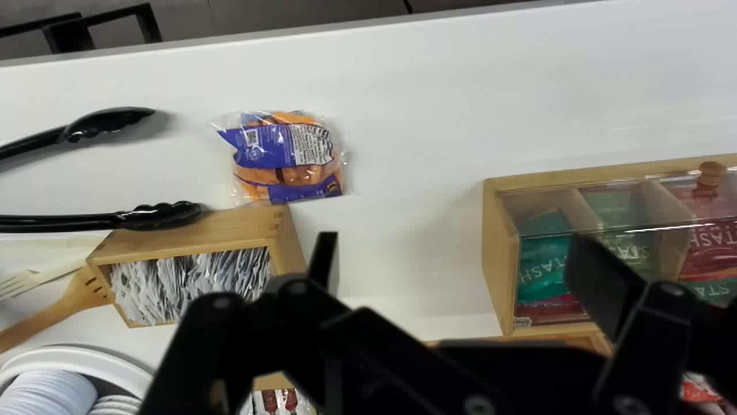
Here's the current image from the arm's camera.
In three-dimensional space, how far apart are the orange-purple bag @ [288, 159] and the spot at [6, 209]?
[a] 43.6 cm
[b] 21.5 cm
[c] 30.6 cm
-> c
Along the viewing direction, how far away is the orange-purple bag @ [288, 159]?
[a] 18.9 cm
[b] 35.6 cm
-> b
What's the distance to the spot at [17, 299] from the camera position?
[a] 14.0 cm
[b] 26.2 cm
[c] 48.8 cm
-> c
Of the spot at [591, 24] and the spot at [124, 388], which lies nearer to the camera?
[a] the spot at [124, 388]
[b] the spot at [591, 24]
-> b
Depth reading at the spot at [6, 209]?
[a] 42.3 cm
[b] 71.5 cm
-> a
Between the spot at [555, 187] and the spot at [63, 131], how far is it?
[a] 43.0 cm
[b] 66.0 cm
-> a
